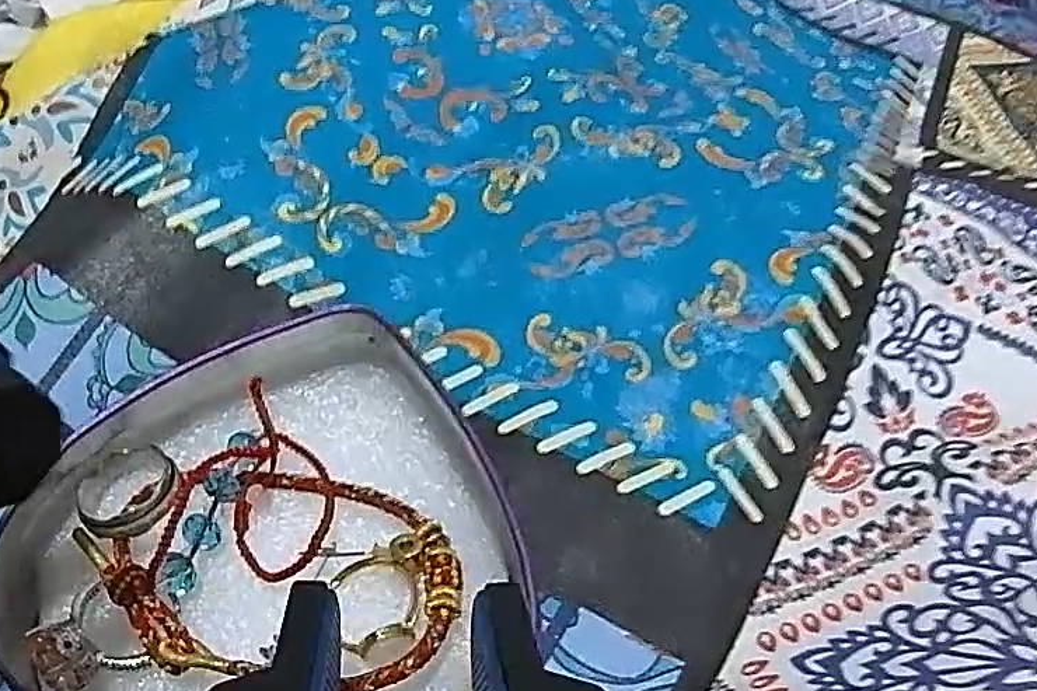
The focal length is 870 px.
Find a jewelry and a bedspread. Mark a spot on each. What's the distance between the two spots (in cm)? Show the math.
Jewelry: at (111, 520), depth ≈ 16.0 cm
Bedspread: at (1006, 234), depth ≈ 20.0 cm
Difference across the image ≈ 24.2 cm
Depth difference = 20.0 − 16.0 = 4.0 cm
Straight-line distance = √(difference across the image² + depth difference²) = √(24.2² + 4.0²) = 24.5 cm
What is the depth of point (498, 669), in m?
0.100
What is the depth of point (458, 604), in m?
0.146
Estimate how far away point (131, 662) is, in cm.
14.1
